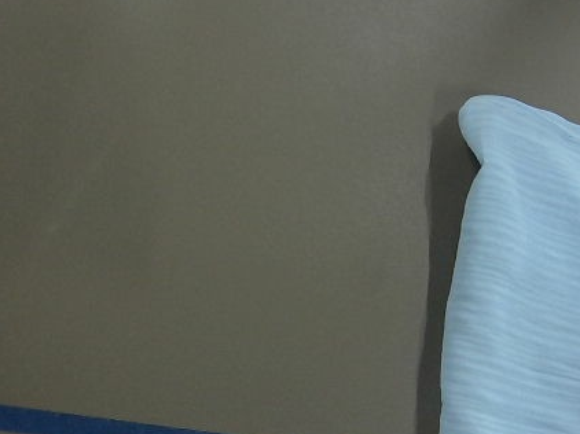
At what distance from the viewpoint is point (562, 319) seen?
1.132ft

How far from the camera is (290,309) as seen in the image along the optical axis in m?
0.303

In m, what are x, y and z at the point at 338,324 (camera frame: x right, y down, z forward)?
(0.023, 0.052, 0.308)

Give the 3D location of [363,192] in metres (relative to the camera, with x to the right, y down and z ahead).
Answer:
(0.038, -0.012, 0.330)

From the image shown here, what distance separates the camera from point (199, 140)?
1.021 ft

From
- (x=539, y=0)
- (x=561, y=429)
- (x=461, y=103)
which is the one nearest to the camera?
(x=561, y=429)

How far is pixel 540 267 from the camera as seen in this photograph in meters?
0.349

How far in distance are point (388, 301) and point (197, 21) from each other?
173mm

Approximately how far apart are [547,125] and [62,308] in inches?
10.77

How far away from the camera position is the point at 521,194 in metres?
0.350

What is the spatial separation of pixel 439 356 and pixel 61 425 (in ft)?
0.582

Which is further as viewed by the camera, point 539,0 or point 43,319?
point 539,0

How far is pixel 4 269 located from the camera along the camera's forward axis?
272 mm

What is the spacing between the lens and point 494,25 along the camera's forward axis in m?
0.385

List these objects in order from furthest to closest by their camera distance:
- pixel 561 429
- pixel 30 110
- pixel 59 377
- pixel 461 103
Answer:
1. pixel 461 103
2. pixel 561 429
3. pixel 30 110
4. pixel 59 377

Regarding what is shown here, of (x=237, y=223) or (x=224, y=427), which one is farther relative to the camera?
(x=237, y=223)

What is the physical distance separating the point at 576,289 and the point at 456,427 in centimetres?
11.0

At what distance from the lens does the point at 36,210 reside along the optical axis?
0.924 feet

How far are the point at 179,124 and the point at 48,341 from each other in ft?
0.380

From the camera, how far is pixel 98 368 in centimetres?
27.3

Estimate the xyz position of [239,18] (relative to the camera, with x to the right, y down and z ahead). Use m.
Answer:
(-0.027, -0.105, 0.334)

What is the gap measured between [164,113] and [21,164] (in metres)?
0.069
